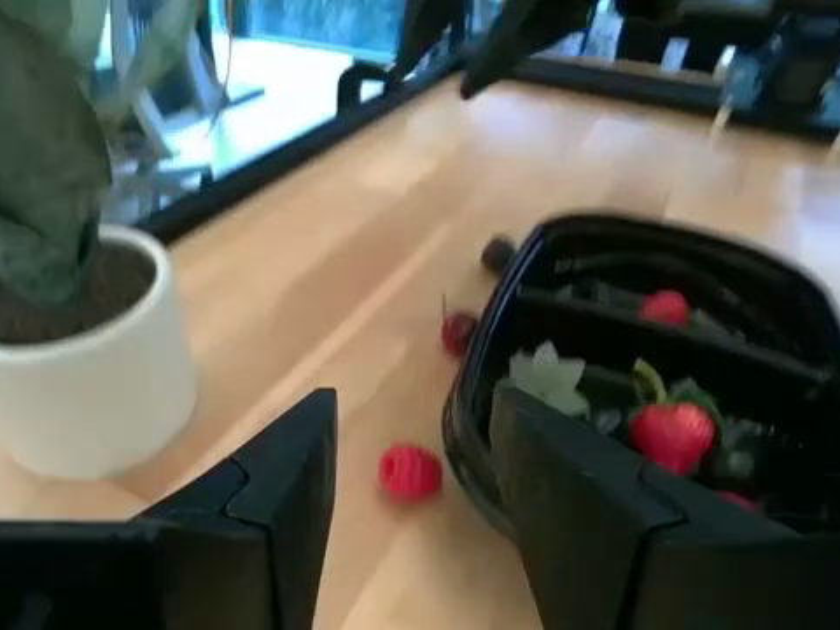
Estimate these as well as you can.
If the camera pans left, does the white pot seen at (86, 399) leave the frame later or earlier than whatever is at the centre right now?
later

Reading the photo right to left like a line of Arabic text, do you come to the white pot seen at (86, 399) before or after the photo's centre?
after

